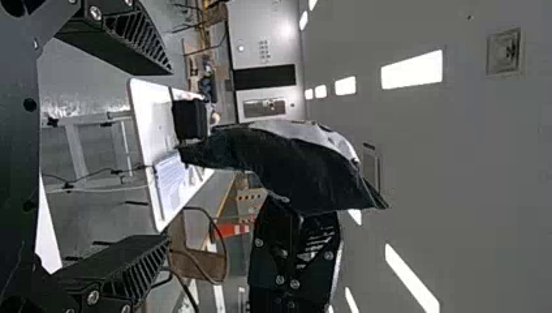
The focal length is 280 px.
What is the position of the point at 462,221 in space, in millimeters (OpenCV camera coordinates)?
(1567, 556, 2354)

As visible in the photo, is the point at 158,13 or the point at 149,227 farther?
the point at 158,13

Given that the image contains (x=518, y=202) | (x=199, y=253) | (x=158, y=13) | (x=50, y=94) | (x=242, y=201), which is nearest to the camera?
(x=50, y=94)

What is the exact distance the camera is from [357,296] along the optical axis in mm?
5712

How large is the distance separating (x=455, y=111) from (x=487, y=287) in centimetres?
140.3

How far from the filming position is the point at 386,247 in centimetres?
399.8

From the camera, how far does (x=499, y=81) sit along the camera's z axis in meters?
1.86

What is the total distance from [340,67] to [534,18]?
3.74 meters

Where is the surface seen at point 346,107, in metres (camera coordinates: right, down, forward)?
(1.282, -0.866, 5.143)

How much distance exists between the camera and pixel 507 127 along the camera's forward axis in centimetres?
183.4

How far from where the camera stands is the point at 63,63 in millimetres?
1747

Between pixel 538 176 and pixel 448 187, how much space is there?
852 mm

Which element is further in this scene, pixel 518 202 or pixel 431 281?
pixel 431 281

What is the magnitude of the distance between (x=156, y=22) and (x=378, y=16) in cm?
272.3

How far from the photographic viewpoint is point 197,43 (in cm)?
495.8

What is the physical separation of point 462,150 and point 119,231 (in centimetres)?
275.9

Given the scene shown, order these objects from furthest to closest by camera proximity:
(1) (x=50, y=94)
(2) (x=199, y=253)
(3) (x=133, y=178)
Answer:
(2) (x=199, y=253) > (1) (x=50, y=94) > (3) (x=133, y=178)

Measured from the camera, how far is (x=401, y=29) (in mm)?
3007

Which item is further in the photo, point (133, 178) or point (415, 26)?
point (415, 26)

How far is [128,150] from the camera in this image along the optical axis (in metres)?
2.17

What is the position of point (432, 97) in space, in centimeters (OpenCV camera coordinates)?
(144.4, -53.6, 259.0)

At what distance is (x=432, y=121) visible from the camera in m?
2.63

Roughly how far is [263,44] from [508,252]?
19.979ft
